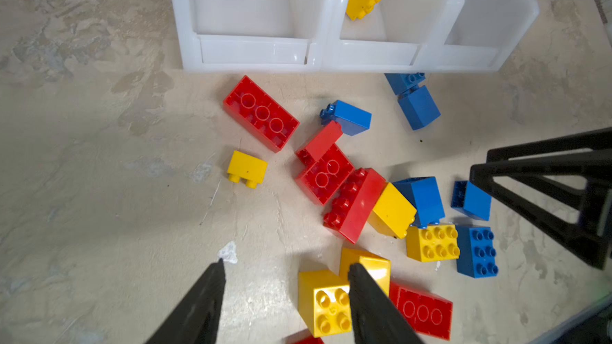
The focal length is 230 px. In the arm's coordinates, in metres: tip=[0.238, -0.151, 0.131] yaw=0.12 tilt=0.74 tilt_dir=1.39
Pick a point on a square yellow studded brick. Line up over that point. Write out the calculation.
Square yellow studded brick: pixel (431, 243)
Going straight down, the gripper lands at: (251, 239)
Offset right in the picture ≈ 0.178 m
Offset up in the picture ≈ -0.008 m
Picture right, in the arm's axes = (cos(yaw), sin(yaw)) = (cos(0.12), sin(0.12)) = (0.993, 0.120)
Picture up, in the arm's axes = (-sin(yaw), cos(yaw)) = (-0.120, 0.993)
Move = offset right × picture right + offset up × picture up = 0.178 × (0.993, 0.120) + (-0.008) × (-0.120, 0.993) = (0.178, 0.013) m
Goal = tip + move = (0.238, -0.151) + (0.178, 0.013) = (0.416, -0.138) m
Distance to move = √(0.178² + 0.013²) = 0.178 m
Already lined up (within 0.02 m)? 0.178 ≥ 0.02, so no
